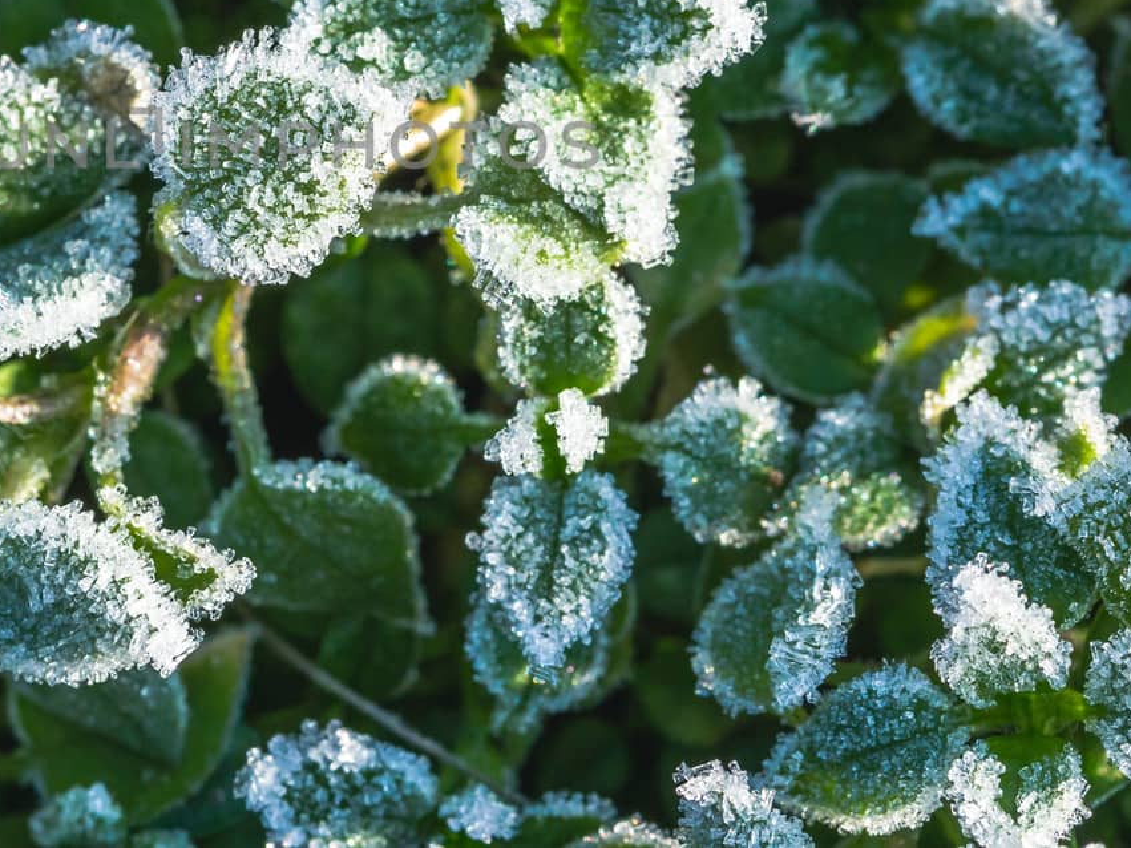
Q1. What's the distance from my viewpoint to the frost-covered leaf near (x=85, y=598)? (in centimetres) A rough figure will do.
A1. 14 cm.

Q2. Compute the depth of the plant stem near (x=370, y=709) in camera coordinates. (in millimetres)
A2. 159 mm.

